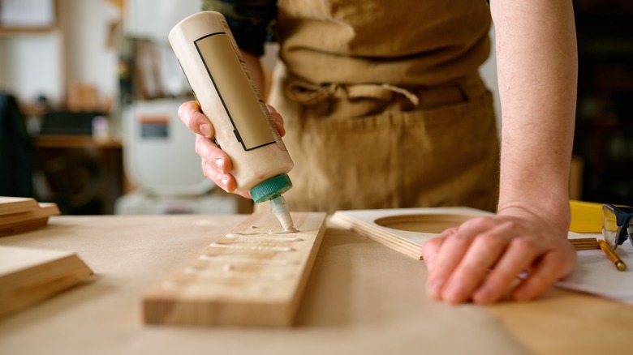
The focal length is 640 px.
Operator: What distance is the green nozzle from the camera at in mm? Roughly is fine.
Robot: 583 mm.
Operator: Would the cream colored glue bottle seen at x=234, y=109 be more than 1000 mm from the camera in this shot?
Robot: No.
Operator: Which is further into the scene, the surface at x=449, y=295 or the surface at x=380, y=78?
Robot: The surface at x=380, y=78.
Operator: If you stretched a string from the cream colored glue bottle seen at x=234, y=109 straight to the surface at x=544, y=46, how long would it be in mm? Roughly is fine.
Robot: 287 mm.
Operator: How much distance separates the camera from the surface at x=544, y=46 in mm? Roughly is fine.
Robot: 576 mm.
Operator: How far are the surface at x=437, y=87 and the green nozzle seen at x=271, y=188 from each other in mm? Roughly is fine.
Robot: 378 mm.
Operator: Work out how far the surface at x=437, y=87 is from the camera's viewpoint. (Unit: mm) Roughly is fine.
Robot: 872 mm.
